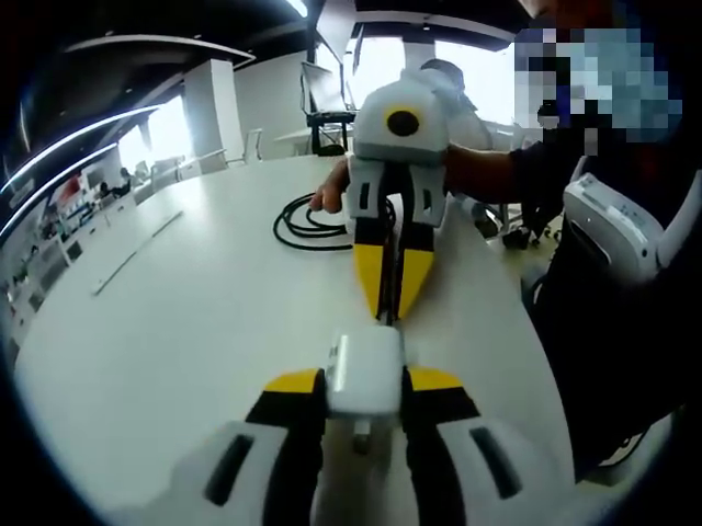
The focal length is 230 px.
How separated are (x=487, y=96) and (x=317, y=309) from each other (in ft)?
16.501

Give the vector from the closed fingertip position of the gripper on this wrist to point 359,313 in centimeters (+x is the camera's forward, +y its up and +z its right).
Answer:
(4.5, 1.2, 0.4)

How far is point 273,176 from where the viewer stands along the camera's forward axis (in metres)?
0.543

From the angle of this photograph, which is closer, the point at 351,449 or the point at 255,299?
the point at 351,449

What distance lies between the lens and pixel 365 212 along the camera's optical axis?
0.169m

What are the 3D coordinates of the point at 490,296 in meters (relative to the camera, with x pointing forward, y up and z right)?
(0.170, -0.028, 0.112)

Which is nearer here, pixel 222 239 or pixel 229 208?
pixel 222 239

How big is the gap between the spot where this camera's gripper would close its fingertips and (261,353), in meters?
0.068

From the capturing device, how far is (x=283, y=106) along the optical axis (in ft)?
12.662

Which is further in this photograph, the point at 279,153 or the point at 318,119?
the point at 279,153

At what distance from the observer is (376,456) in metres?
0.087

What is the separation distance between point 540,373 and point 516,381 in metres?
0.023

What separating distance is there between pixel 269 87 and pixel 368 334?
5423mm

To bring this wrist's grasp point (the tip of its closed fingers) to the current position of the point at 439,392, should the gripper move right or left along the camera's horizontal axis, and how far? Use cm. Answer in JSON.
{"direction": "right", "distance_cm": 3.5}

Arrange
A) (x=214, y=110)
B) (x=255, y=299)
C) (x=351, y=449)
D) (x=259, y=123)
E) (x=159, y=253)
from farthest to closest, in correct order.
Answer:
(x=259, y=123) → (x=214, y=110) → (x=159, y=253) → (x=255, y=299) → (x=351, y=449)

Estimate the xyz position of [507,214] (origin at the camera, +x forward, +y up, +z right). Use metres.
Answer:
(0.954, 0.239, 0.739)

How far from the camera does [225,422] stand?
0.324 ft

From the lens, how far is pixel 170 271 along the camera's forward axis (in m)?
0.233

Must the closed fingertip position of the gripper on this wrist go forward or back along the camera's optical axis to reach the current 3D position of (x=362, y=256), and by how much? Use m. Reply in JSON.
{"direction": "forward", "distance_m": 0.038}

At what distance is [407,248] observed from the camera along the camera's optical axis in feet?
0.512

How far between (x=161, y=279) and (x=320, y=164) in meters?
0.504

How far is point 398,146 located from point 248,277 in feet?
0.594

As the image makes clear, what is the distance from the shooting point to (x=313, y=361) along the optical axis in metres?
0.139

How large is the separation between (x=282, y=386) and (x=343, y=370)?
2.8 centimetres

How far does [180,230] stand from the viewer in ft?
1.111

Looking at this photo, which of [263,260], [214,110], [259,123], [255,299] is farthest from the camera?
[259,123]

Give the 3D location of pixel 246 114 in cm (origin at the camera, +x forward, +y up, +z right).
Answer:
(389.3, 325.4, -244.3)
